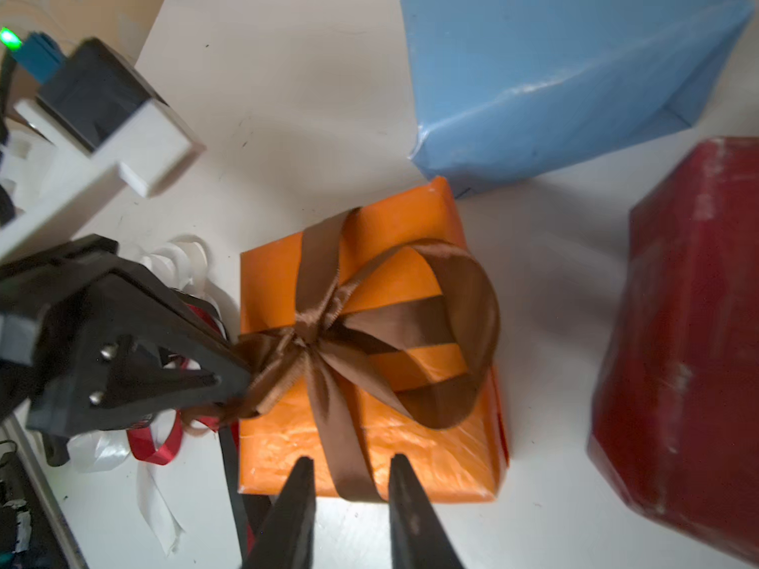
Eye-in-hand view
How far do I shift left or right to line up with the brown ribbon seen at column 323, row 347? Left 1.2 centimeters.
From the fingertips, how far forward (along the gripper axis) is the dark red box seen at column 704, row 445? Around 1.3 centimeters.
Ignoring left-right and up-down, how far ahead of the fingers along the approach axis is the brown ribbon seen at column 323, row 347? Around 6.6 centimeters.
